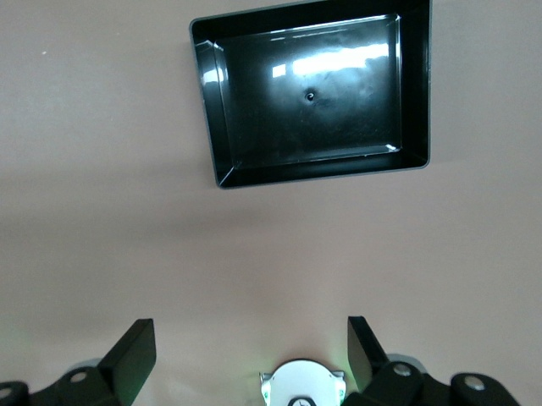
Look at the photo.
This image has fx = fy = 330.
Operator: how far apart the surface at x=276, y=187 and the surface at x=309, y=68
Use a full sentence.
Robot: The distance of the surface at x=276, y=187 from the surface at x=309, y=68 is about 0.211m.
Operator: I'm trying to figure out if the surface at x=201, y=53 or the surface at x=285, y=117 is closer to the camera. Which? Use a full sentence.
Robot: Between the surface at x=201, y=53 and the surface at x=285, y=117, the one that comes first in depth is the surface at x=201, y=53.
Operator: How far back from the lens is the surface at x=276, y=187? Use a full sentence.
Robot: From the lens, the surface at x=276, y=187 is about 0.608m away.
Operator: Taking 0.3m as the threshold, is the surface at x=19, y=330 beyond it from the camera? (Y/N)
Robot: Y
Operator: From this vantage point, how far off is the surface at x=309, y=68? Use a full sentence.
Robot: Relative to the camera, the surface at x=309, y=68 sits at a depth of 0.541m.
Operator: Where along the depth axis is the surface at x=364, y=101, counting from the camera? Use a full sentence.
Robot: The distance between the lens and the surface at x=364, y=101 is 0.551m.
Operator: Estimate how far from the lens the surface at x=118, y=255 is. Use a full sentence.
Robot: The range from the camera to the surface at x=118, y=255 is 0.672m.
